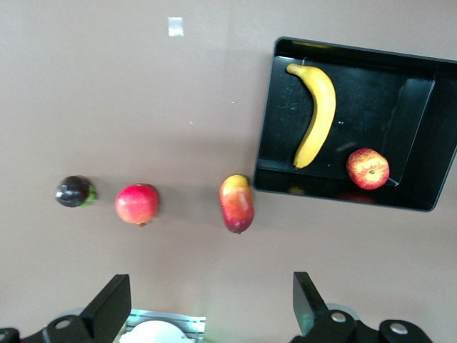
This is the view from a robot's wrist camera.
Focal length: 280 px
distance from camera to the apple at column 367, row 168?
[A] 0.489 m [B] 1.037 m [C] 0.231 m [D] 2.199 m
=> [A] 0.489 m
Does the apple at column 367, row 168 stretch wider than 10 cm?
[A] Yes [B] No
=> [B] No
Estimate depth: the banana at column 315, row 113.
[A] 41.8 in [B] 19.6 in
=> [B] 19.6 in
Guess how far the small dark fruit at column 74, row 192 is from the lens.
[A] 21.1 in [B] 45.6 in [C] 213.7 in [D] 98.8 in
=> [A] 21.1 in
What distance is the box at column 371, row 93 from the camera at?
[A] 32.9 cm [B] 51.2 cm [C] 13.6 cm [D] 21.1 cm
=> [B] 51.2 cm
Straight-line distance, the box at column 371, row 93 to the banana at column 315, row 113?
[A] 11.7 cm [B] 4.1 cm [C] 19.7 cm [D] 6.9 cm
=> [A] 11.7 cm
